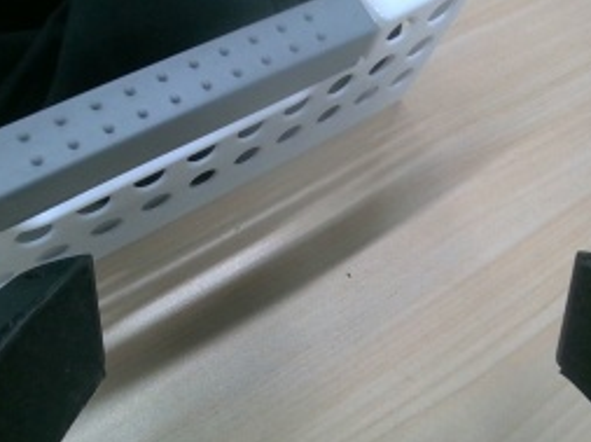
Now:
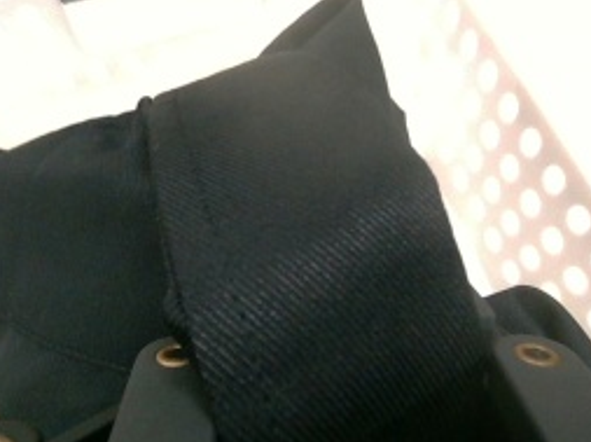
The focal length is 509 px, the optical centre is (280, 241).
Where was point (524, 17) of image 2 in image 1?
out of view
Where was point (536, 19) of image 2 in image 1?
out of view
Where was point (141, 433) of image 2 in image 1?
on the gripper
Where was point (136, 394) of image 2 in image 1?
on the gripper
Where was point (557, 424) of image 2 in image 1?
on the gripper
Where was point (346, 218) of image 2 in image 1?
out of view
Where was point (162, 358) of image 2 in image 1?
on the gripper
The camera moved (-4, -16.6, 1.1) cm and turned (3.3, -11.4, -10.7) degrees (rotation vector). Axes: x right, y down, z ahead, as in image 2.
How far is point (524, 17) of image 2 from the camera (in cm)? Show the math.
In image 1: out of view, so can't triangulate
Estimated depth ~ 28.1 cm
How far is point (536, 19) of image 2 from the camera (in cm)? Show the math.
In image 1: out of view, so can't triangulate
Estimated depth ~ 28.1 cm
